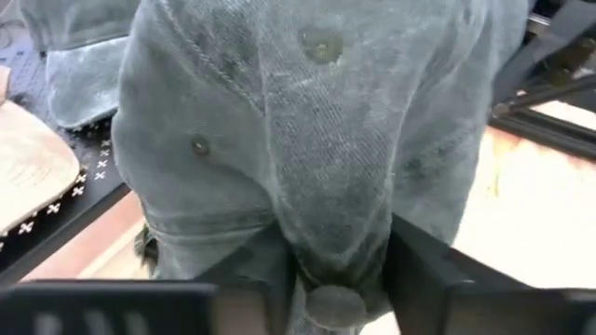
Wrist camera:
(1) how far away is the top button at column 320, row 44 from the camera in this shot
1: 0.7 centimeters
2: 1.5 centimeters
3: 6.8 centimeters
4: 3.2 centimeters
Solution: 3
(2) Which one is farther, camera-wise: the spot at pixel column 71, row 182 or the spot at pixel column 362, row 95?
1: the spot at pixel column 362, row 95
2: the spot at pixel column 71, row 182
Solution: 2
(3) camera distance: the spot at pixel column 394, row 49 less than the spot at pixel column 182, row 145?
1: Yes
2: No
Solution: 1
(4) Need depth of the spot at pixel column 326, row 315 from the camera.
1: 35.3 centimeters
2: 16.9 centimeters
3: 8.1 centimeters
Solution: 3
